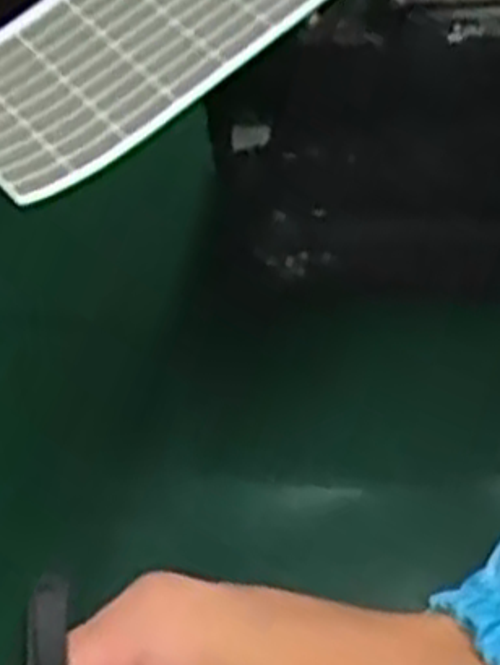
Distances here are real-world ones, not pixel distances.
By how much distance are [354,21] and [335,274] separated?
0.347 ft

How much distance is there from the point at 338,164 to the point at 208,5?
0.095 m

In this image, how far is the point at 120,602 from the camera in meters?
0.263

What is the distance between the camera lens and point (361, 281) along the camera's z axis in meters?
0.502

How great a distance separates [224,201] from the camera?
49.4 centimetres

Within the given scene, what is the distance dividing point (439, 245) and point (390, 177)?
0.036 meters

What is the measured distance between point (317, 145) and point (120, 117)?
113 mm

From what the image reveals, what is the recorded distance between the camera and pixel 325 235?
0.493m

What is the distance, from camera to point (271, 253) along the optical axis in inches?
19.79

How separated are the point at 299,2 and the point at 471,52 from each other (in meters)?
0.078

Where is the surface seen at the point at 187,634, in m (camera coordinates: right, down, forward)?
(-0.014, 0.066, 0.253)

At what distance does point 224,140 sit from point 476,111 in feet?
0.323

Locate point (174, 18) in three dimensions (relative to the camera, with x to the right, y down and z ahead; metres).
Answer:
(-0.026, -0.108, 0.411)

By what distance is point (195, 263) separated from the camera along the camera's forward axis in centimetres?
52.6

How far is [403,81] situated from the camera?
1.493ft

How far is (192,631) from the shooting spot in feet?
0.831

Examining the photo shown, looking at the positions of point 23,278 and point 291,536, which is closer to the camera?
point 291,536

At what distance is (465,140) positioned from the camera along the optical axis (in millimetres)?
465

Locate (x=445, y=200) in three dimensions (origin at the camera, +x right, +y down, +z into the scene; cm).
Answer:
(7.9, -5.3, 47.9)
